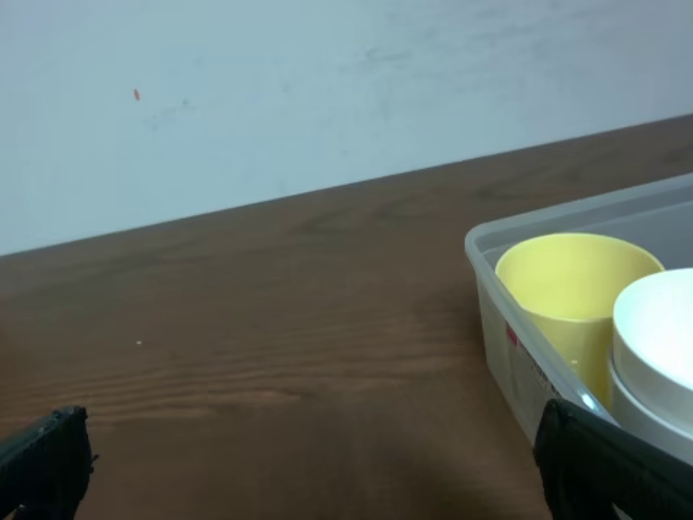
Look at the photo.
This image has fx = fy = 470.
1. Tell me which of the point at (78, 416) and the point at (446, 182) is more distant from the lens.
The point at (446, 182)
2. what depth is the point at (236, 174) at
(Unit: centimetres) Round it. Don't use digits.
Fifty-eight centimetres
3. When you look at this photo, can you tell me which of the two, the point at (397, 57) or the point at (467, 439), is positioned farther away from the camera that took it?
The point at (397, 57)
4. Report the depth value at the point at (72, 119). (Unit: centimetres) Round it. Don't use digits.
Fifty-three centimetres
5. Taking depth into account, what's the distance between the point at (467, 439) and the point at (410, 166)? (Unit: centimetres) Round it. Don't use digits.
Thirty-nine centimetres
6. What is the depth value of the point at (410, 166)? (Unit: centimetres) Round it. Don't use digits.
Sixty centimetres
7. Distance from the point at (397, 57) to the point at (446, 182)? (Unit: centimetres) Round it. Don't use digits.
Fifteen centimetres
